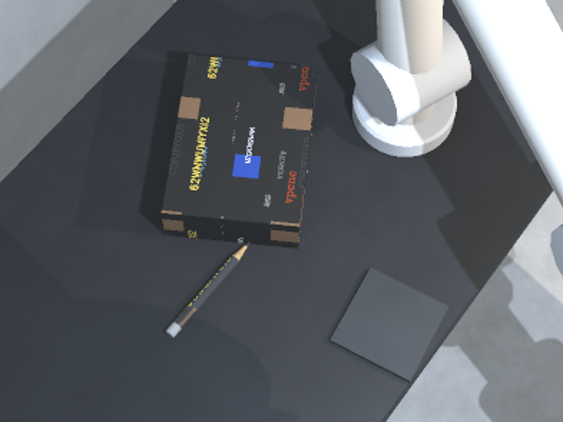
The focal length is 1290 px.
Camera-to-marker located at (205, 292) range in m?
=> 1.5 meters.
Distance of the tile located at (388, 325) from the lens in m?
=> 1.5 meters.
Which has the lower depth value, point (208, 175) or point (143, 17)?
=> Point (208, 175).
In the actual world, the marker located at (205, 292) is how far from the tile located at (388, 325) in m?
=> 0.2 meters.
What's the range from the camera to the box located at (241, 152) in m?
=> 1.5 meters.
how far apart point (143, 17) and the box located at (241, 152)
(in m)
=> 0.8 meters.
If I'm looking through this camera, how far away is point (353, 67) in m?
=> 1.5 meters.
